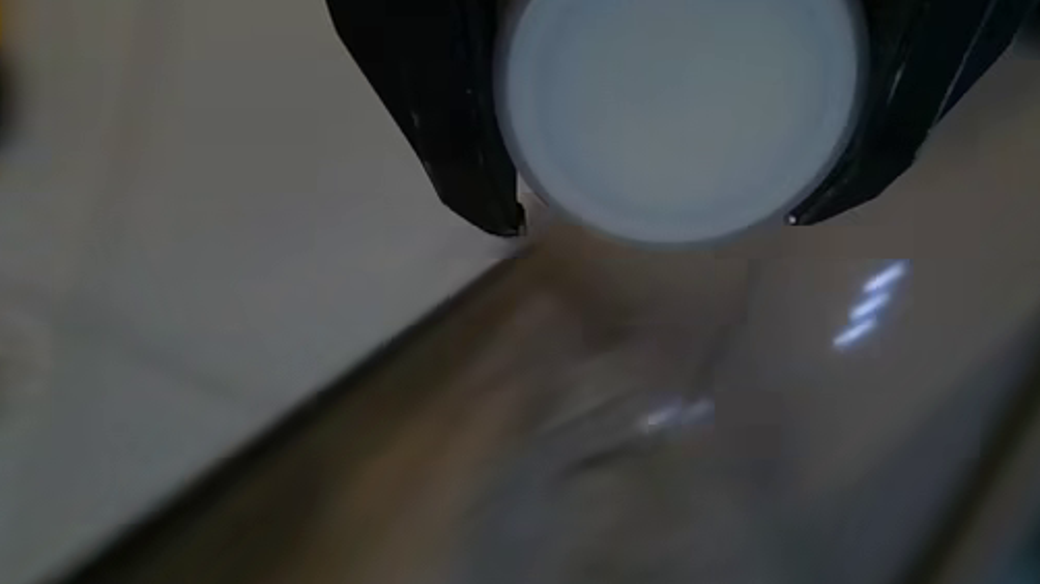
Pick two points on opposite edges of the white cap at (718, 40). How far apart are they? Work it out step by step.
True size ≈ 3.3 cm
Edge pixels: (498, 40), (867, 40)
Size in the image = 867 - 498 = 369 px
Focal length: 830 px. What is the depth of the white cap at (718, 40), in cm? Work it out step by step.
Depth = focal length · true size / size in the image = 830 · 3.3 / 369 = 7.4 cm
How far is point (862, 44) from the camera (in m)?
0.074
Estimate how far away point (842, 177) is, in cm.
8.6
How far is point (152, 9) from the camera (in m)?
0.777
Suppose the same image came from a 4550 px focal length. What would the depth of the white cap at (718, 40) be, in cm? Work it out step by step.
Depth = focal length · true size / size in the image = 4550 · 3.3 / 369 = 40.7 cm
